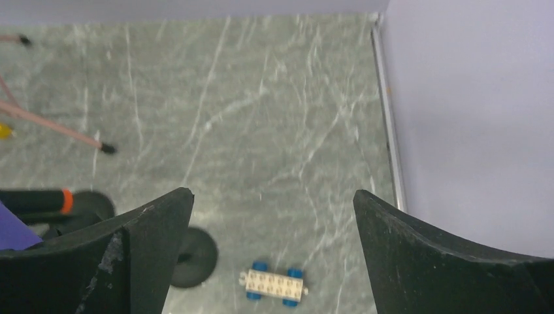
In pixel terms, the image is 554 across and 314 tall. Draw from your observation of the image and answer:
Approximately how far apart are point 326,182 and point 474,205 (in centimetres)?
25.1

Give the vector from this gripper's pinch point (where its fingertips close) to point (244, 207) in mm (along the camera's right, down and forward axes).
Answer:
(-68, 82, 401)

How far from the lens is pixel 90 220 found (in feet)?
1.726

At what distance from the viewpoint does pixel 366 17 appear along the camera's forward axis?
2.182 feet

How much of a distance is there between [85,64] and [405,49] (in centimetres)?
69.7

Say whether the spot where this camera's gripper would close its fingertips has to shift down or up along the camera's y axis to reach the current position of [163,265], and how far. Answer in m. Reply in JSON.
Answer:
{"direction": "down", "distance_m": 0.026}

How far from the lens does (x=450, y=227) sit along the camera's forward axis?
44.5 cm

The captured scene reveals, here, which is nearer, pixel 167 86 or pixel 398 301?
pixel 398 301

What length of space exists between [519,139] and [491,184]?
69mm

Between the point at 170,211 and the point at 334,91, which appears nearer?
the point at 170,211

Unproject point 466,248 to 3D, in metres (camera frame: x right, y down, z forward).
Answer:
(0.045, 0.023, 0.069)

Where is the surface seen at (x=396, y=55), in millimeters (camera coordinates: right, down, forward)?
(248, -217, 610)

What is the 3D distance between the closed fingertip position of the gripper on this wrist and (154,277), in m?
0.066

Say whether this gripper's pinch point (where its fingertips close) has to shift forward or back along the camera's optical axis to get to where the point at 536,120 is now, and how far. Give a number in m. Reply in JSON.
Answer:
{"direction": "forward", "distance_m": 0.139}

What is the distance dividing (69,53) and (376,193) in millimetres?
745

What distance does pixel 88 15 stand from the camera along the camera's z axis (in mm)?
649

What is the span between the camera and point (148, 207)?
0.108 metres

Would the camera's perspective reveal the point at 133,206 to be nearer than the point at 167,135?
Yes

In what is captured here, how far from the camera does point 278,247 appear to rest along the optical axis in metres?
0.531

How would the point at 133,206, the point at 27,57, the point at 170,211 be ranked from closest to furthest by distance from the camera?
the point at 170,211
the point at 133,206
the point at 27,57

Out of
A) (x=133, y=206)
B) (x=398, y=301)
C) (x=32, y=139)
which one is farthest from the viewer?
(x=32, y=139)

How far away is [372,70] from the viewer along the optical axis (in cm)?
62.9

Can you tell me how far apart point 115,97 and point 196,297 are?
1.467 feet

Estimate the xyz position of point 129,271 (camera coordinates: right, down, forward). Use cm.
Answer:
(-4.8, 3.7, 8.9)

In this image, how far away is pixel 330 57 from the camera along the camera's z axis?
2.089 feet

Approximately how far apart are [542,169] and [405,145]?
30.0 cm

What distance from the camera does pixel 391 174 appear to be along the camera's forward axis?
56.8cm
